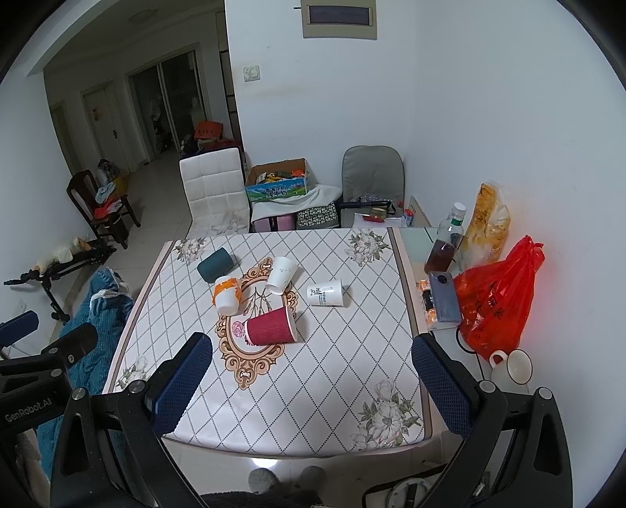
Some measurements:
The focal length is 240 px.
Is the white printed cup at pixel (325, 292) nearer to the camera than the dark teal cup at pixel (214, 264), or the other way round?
The white printed cup
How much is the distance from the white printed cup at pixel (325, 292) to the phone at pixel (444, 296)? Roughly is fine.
Around 32 cm
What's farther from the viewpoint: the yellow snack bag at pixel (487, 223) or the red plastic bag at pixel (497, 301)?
The yellow snack bag
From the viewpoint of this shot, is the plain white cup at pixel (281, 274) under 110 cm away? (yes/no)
Yes
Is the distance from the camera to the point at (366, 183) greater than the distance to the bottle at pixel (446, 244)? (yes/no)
Yes
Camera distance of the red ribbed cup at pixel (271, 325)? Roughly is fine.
Around 53 cm
